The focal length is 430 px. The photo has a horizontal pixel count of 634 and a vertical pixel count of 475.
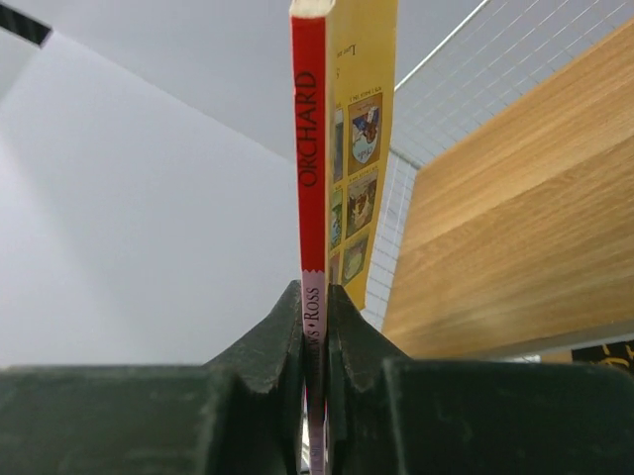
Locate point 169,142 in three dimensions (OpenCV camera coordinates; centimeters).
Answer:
(-29.1, -18.7, 85.5)

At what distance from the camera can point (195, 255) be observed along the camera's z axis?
840 millimetres

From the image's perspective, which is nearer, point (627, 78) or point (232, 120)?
point (627, 78)

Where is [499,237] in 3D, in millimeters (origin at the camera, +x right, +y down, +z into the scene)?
(106, 0, 246)

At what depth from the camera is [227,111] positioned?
851mm

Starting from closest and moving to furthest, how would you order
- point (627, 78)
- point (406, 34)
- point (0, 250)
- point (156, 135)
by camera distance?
point (627, 78) → point (406, 34) → point (0, 250) → point (156, 135)

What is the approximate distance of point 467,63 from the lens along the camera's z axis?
0.299 m

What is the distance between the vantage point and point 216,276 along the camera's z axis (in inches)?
33.47

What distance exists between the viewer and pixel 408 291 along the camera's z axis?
0.997 ft

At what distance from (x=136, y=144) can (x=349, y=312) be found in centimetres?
82.7

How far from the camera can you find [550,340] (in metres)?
0.187

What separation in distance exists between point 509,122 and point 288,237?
66.5 centimetres

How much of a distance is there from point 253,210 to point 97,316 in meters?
0.350

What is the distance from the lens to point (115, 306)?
2.524 feet

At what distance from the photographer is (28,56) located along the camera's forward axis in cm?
92.0

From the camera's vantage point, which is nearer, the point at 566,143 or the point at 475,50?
the point at 566,143

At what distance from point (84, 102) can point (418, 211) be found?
0.730 metres
